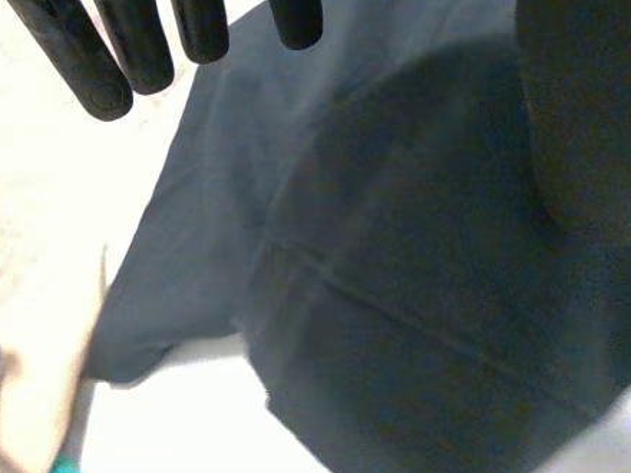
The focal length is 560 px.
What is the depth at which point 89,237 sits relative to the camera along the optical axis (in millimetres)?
522

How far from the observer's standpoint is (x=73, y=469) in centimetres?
32.1

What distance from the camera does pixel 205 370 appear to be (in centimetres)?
32.2

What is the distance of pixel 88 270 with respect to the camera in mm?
475

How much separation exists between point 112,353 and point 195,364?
0.07 m

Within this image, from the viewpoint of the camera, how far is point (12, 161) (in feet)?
1.97

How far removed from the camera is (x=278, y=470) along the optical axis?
0.26 meters

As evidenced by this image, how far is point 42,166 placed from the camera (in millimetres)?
621

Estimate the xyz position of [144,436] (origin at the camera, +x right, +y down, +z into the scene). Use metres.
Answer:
(-0.096, 0.112, 0.318)

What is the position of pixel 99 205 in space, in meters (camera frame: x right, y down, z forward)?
(-0.231, -0.033, 0.591)

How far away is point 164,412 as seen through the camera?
0.32m

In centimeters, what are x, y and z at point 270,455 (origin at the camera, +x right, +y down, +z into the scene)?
(-2.1, 10.2, 26.8)

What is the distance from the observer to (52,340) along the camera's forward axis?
38.9 cm
